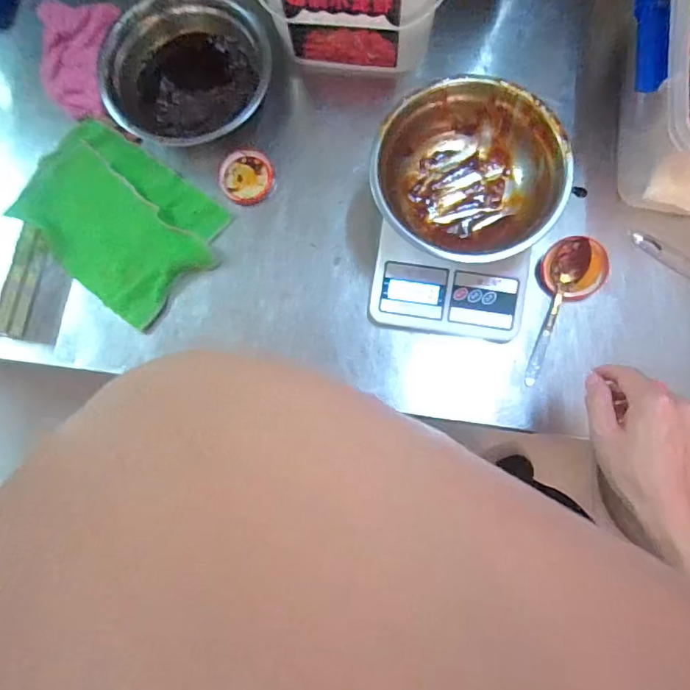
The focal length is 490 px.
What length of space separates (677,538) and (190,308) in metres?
0.483

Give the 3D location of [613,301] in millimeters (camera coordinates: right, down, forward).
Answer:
(290, -47, 529)

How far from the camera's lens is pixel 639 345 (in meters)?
0.522

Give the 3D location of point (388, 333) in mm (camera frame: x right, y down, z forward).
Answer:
(46, -12, 530)

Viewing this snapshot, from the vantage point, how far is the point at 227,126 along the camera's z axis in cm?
53.3

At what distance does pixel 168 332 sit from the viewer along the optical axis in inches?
21.32

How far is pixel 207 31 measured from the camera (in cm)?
57.2

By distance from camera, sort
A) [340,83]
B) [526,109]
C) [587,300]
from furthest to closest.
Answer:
[340,83]
[587,300]
[526,109]

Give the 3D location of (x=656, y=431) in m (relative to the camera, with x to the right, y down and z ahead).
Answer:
(0.227, 0.063, 0.357)

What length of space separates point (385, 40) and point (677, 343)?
0.445m

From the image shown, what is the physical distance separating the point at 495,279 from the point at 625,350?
0.522ft

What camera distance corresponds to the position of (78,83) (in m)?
0.586

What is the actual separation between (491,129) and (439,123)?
2.11 inches

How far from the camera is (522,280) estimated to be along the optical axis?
1.676 ft

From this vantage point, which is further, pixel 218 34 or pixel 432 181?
pixel 218 34

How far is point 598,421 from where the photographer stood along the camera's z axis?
1.287 feet

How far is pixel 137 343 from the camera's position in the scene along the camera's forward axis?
54.3cm

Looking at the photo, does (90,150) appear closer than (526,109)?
No

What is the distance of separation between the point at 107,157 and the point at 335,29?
294 mm

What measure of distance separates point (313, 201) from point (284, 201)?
0.034 m

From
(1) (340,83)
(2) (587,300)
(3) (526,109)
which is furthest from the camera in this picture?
(1) (340,83)

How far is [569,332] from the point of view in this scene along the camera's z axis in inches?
20.54

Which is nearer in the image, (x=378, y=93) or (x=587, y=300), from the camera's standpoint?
(x=587, y=300)
